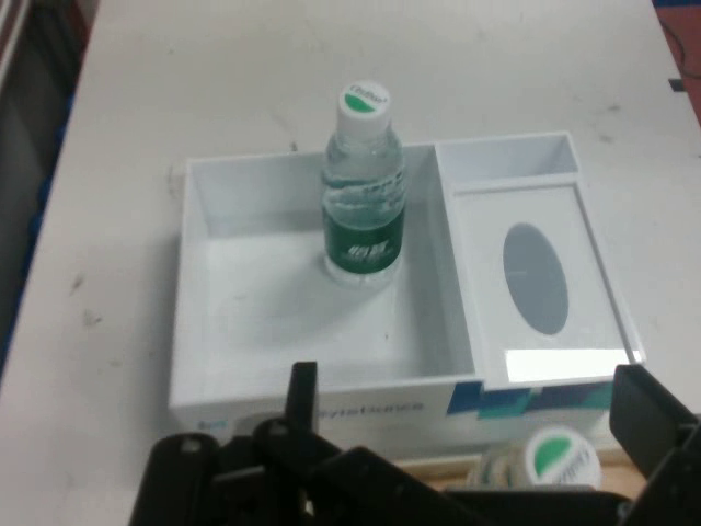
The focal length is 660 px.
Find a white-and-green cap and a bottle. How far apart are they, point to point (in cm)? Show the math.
White-and-green cap: at (364, 101), depth ≈ 40.1 cm
Bottle: at (364, 199), depth ≈ 44.0 cm
Difference across the image ≈ 5.6 cm
Depth difference = 44.0 - 40.1 = 3.9 cm
Total distance = sqrt(difference across the image^2 + depth difference^2) = sqrt(5.6^2 + 3.9^2) = 6.8 cm
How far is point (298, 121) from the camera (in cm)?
62.6
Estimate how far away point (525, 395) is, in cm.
42.5
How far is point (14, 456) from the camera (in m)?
0.468
